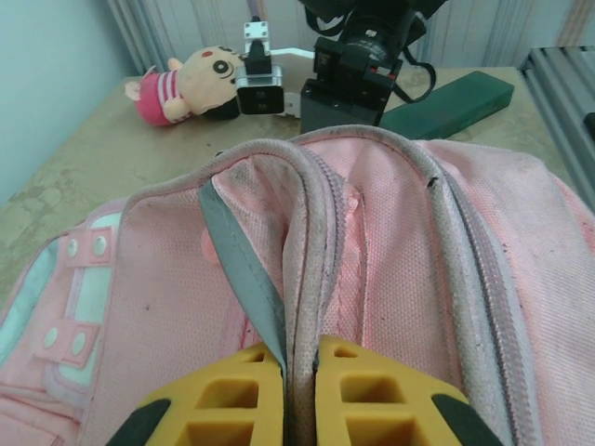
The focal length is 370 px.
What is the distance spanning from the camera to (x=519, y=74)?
574 millimetres

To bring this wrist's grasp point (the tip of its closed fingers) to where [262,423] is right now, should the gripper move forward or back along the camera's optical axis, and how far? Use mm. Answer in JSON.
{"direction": "back", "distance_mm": 36}

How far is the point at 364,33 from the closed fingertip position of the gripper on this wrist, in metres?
0.273

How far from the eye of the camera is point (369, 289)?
11.1 cm

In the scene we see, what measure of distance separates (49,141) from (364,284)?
2.134 ft

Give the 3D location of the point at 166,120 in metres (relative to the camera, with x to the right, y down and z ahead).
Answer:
(-0.189, -0.152, 0.539)

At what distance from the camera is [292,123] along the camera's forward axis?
0.543 meters

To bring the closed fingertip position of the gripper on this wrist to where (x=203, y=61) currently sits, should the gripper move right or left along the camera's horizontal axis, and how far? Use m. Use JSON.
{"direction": "left", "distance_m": 0.130}

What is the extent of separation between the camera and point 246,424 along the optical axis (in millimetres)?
59

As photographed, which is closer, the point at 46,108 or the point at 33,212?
the point at 33,212

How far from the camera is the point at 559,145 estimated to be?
0.457 metres

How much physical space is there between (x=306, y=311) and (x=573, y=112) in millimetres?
578

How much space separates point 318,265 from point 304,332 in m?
0.015

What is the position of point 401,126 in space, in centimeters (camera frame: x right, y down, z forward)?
(13.7, -12.4, 46.7)

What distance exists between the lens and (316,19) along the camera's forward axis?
1.002ft

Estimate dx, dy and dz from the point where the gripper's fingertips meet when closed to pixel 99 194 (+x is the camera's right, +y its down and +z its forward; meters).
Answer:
(-0.260, -0.072, 0.388)

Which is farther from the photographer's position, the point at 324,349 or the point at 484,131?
the point at 484,131

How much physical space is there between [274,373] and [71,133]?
694 millimetres

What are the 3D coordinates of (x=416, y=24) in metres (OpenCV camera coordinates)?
(0.098, -0.158, 0.287)

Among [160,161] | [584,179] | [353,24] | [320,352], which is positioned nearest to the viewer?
[320,352]

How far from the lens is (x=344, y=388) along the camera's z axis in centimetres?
7.1

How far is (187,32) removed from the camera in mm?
714

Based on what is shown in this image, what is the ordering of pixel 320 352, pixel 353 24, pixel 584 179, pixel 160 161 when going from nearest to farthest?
pixel 320 352
pixel 353 24
pixel 584 179
pixel 160 161

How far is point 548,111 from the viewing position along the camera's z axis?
512mm

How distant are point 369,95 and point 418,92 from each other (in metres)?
0.350
